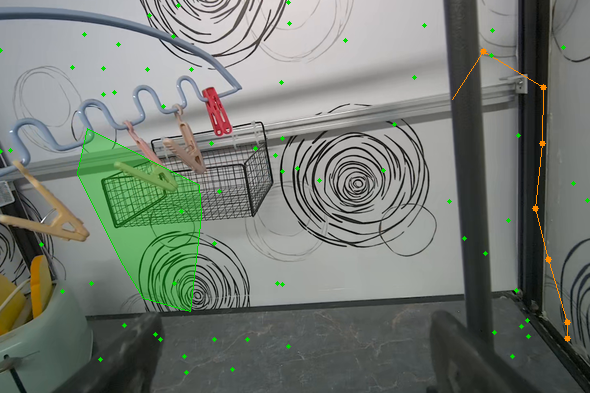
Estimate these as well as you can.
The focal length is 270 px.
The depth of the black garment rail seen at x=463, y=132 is 16.1 cm.
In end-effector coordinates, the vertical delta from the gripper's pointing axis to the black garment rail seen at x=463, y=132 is 3.2 cm up.
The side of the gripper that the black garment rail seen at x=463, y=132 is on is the right.
